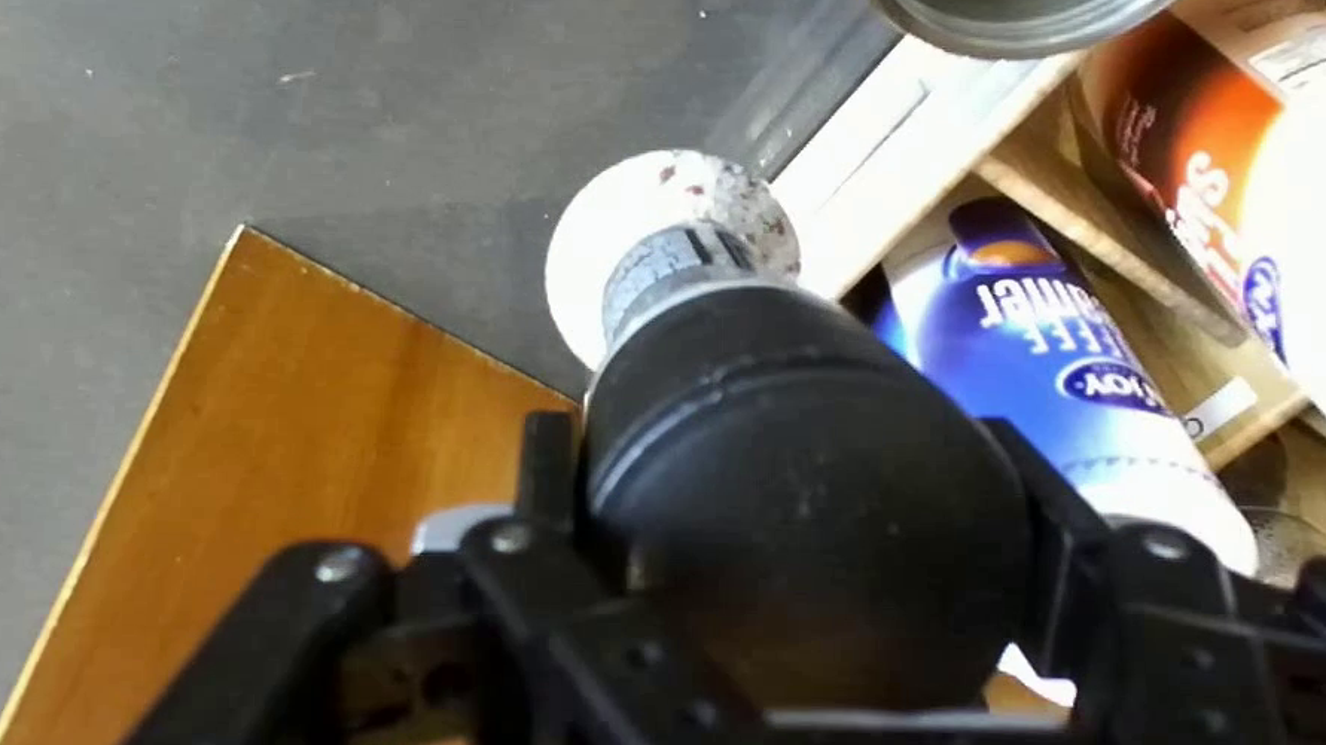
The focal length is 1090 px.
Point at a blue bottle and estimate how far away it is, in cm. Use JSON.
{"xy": [1029, 347], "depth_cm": 31.6}
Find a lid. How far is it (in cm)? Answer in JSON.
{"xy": [798, 423], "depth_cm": 12.8}
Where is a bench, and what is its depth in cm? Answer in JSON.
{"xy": [337, 98], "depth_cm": 41.0}
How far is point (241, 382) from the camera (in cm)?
38.2
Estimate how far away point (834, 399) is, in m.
0.128
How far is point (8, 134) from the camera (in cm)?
42.2
